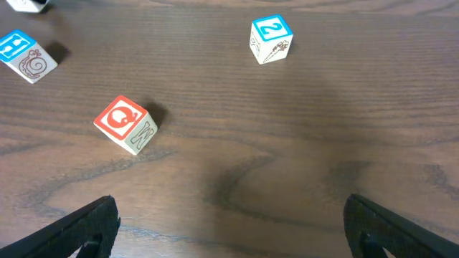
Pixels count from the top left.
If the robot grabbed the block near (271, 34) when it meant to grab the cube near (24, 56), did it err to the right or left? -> Right
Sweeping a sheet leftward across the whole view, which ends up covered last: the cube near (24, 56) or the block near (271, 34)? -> The cube
